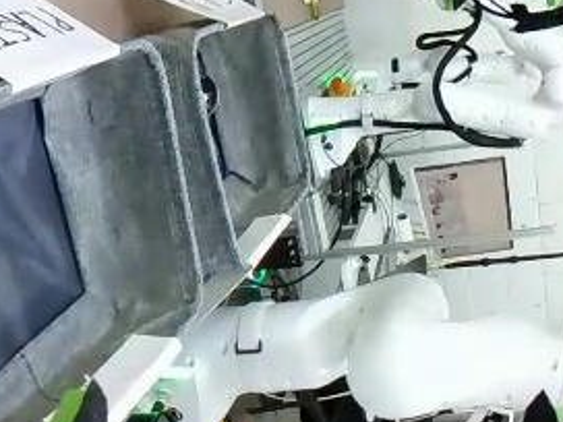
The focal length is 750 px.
(1) Which of these two is further from the camera: the spot at pixel column 299, row 21, the spot at pixel column 481, row 363? Answer in JSON.
Solution: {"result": "spot at pixel column 299, row 21"}
(2) distance camera the spot at pixel column 344, row 272
(Unit: feet) No need to be exact. Answer in JSON.
Solution: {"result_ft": 7}
(3) What is the true 3D distance from the spot at pixel column 510, row 300 to the spot at pixel column 375, row 108? (Unit: feet) No need to be exact. Answer in JSON.
Solution: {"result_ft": 7}
(4) Quick one: depth of the spot at pixel column 510, row 300? (Unit: feet) No need to be exact. Answer in JSON.
Solution: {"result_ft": 12}
(5) Compute the depth of the spot at pixel column 307, row 286 in camera coordinates. (Unit: feet) No need to be exact. Answer in JSON.
Solution: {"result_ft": 7}
(6) Out of the spot at pixel column 9, row 228 and the spot at pixel column 375, row 108, which is closer in? Answer in JSON.
Solution: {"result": "spot at pixel column 9, row 228"}
